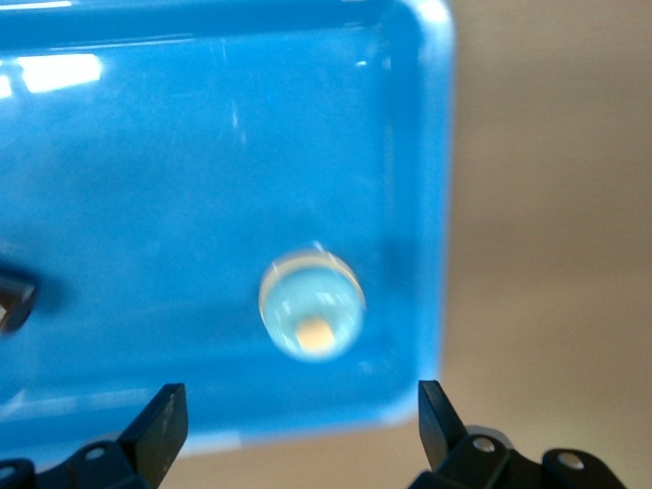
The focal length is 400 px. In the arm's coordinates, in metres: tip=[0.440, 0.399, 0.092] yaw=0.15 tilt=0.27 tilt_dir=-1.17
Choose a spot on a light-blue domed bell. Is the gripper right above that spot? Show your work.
Light-blue domed bell: at (310, 306)
Spot straight below the gripper: (300, 316)
Error right in the picture: about 0.006 m
Error up in the picture: about 0.005 m
Picture right, in the arm's axes = (cos(yaw), sin(yaw)) = (cos(0.15), sin(0.15)) = (0.989, 0.149)
Picture up, in the arm's axes = (-sin(yaw), cos(yaw)) = (-0.149, 0.989)
Move = error right * picture right + error up * picture up = 0.006 * (0.989, 0.149) + 0.005 * (-0.149, 0.989) = (0.005, 0.006) m
New position = tip + move = (0.440, 0.399) + (0.005, 0.006) = (0.445, 0.405) m
Length of the move = sqrt(0.005^2 + 0.006^2) = 0.008 m
Lined up (within 0.02 m)? 0.008 < 0.02, so yes
